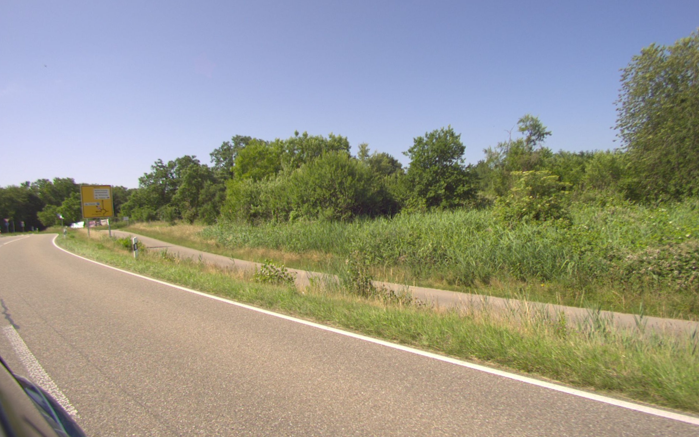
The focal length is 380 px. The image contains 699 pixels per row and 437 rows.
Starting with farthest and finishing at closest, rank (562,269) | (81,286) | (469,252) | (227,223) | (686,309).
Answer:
(227,223), (469,252), (562,269), (686,309), (81,286)

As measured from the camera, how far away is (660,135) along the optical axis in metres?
28.4

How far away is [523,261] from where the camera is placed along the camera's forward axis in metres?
13.4

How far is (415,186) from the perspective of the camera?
31322 millimetres

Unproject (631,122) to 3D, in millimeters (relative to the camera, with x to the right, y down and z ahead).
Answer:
(22575, -7434, 30289)

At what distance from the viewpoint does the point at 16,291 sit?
7830 mm

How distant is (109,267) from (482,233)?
15.3m

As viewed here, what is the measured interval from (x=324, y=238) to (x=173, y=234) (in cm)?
2822

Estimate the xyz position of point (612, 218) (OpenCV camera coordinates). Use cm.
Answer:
(1407, 0, 2021)

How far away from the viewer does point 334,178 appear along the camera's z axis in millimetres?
27306

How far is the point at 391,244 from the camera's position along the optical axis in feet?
59.5

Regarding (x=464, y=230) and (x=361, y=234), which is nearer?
(x=464, y=230)

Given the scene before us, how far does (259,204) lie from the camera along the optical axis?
1249 inches

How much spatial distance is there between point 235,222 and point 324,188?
11.6 m

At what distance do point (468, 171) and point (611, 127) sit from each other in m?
13.3

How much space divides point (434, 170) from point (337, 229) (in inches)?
519

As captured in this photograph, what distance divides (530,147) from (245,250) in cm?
2427

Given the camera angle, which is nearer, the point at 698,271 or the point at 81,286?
the point at 81,286

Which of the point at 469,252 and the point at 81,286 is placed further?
the point at 469,252

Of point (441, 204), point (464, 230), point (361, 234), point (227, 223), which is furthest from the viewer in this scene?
point (227, 223)

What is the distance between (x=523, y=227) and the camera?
1508 centimetres

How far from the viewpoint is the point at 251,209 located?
34.9 metres

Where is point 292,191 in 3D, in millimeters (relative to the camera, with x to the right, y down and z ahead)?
(-4122, -1934, 27160)
